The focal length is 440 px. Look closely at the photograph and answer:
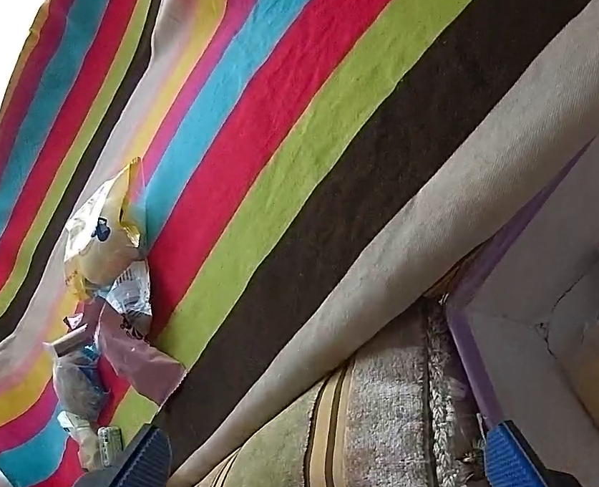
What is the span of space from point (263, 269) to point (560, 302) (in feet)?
0.548

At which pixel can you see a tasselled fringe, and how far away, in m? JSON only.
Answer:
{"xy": [455, 482], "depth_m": 0.118}

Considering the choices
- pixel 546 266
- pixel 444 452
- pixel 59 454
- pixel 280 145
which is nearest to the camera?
pixel 444 452

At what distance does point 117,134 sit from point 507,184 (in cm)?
44.8

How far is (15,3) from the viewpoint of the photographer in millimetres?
505

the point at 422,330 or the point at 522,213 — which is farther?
the point at 422,330

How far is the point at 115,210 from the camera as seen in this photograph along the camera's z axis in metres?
0.306

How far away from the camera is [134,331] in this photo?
0.278m

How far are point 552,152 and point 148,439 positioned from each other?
0.143 m

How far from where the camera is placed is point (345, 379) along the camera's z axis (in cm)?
16.6

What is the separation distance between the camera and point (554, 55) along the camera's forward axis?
12.0 centimetres

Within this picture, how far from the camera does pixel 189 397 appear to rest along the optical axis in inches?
9.46

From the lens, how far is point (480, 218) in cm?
13.6

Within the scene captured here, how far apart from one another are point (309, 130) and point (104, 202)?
180 millimetres

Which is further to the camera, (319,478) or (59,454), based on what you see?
(59,454)

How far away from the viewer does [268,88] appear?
0.243 meters

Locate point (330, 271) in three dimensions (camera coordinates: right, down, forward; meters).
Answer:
(0.012, 0.011, 0.175)

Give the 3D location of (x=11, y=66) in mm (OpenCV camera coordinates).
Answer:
(-459, -301, 555)
